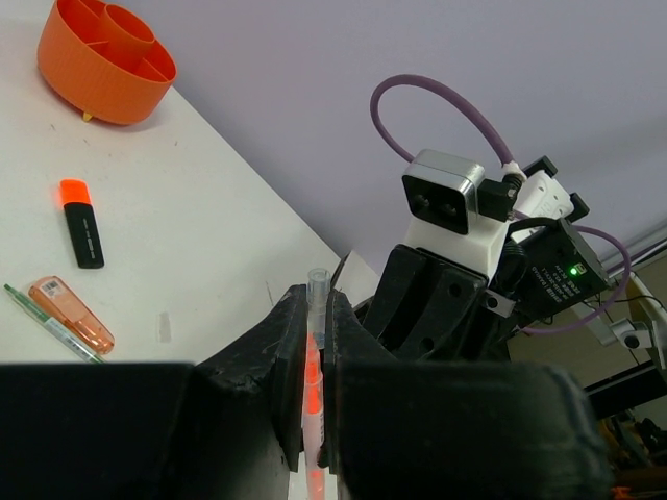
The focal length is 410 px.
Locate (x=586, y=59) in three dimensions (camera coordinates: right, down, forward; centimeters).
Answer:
(36.9, -28.3, 59.1)

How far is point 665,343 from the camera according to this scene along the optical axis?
0.754 m

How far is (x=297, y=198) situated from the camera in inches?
31.57

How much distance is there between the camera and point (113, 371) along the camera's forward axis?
35 mm

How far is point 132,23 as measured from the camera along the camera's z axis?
0.529m

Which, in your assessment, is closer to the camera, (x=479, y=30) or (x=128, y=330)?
(x=128, y=330)

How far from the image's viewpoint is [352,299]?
71.3cm

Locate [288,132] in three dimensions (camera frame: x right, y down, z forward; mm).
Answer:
(-83, -222, 751)

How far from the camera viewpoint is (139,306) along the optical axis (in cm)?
41.8

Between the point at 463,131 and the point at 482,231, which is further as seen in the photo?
the point at 463,131

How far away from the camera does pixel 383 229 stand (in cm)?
78.9

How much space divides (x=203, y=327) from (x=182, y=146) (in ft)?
1.056

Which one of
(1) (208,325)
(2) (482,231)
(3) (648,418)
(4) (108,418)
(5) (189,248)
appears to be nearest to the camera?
(4) (108,418)

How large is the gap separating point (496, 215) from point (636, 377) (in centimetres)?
347.7

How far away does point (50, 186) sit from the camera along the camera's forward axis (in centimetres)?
42.7

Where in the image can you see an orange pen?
[313, 385]

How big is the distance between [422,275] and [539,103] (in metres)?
0.535

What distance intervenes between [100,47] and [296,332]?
540 millimetres
